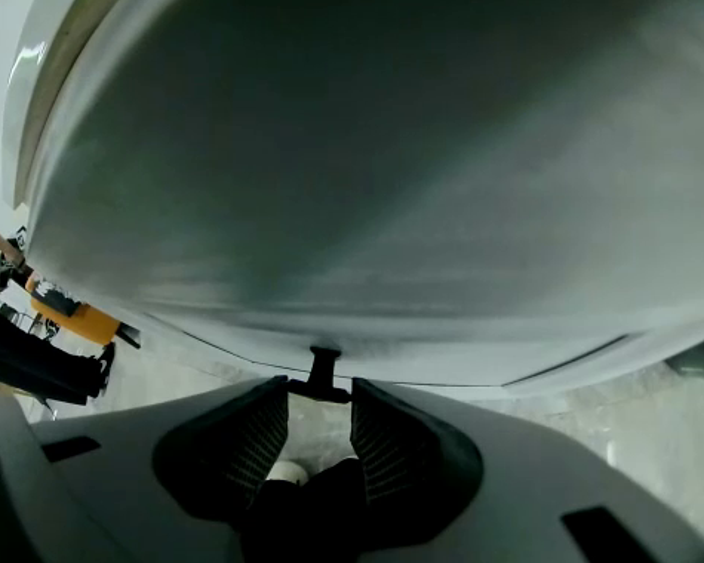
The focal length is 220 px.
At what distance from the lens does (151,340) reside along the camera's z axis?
2.702 ft

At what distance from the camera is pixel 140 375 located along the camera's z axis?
0.744 metres

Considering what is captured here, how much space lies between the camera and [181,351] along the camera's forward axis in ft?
2.475

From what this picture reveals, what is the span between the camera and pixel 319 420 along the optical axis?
54.1 centimetres

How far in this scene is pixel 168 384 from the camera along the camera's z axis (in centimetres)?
69.4

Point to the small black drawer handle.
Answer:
(325, 374)

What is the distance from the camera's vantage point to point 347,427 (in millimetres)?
519

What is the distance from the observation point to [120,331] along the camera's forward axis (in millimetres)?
752

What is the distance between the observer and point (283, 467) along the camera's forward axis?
0.461 m
